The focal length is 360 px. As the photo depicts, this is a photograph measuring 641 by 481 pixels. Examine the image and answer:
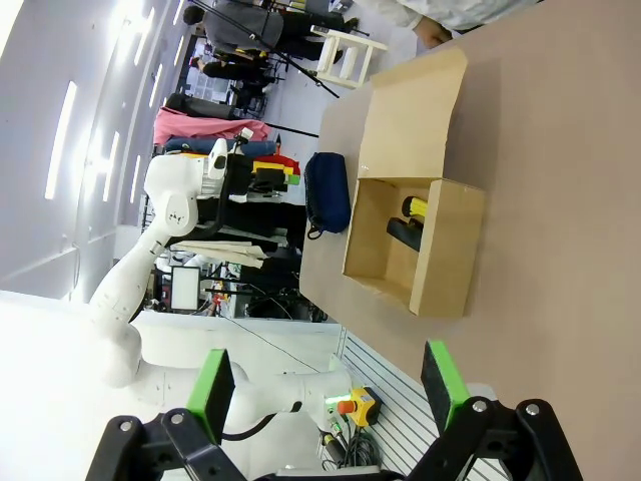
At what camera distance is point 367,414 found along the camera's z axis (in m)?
0.870

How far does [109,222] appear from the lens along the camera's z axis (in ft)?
16.287

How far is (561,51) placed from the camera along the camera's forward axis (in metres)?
0.339

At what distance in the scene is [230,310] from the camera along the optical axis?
10.045 ft

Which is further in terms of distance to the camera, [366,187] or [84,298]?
[84,298]

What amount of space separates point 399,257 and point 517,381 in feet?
1.078

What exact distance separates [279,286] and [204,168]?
220.6cm

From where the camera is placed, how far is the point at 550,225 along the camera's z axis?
366mm

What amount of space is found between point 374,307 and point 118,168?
5.539 meters

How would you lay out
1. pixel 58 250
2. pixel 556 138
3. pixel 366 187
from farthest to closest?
pixel 58 250, pixel 366 187, pixel 556 138

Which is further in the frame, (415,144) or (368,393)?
(368,393)

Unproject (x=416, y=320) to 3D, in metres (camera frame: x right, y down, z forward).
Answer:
(0.158, 0.121, 0.587)

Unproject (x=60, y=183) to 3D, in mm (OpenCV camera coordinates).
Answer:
(-2497, -610, 2814)

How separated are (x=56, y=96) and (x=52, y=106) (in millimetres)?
103

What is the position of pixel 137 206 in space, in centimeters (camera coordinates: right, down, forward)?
(-321.5, -71.2, 577.9)

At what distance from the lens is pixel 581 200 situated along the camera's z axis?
1.072 feet

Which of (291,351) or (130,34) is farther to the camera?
(130,34)

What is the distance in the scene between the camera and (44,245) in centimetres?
261.8

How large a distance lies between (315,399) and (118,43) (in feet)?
14.732

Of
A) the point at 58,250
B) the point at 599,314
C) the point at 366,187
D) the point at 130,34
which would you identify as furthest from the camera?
the point at 130,34

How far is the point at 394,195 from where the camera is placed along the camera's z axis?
2.221ft

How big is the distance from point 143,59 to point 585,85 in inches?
240.37

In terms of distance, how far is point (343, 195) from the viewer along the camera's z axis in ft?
2.787
